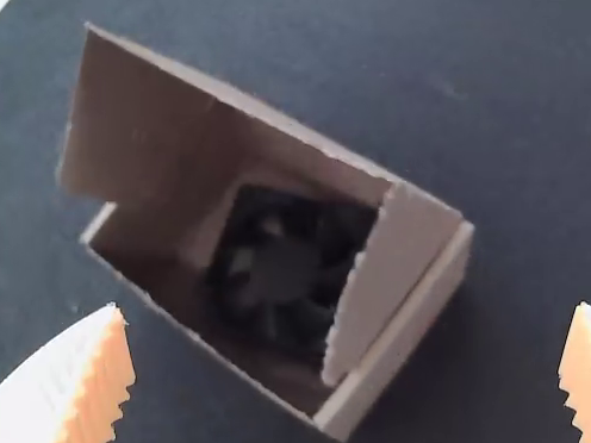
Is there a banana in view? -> No
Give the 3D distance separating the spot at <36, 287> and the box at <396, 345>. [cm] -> 27
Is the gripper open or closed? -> Open
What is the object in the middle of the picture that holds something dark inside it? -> An open cardboard box
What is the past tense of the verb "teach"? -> Taught
